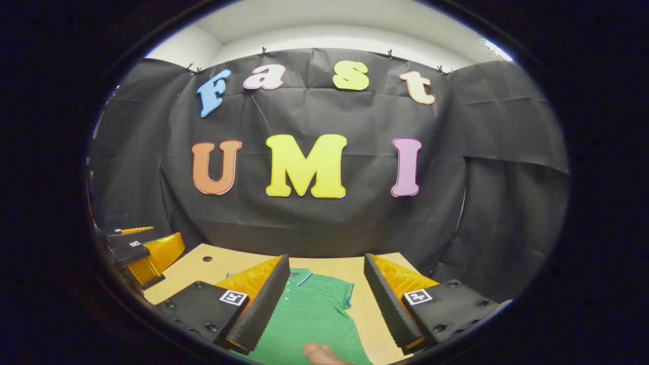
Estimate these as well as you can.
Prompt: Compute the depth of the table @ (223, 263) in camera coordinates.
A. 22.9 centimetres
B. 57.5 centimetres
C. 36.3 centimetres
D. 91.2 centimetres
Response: B

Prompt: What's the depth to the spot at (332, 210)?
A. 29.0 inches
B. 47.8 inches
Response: A

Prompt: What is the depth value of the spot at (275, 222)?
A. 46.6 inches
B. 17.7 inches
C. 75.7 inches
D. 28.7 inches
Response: D

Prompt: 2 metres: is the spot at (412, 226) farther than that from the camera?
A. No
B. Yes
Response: A

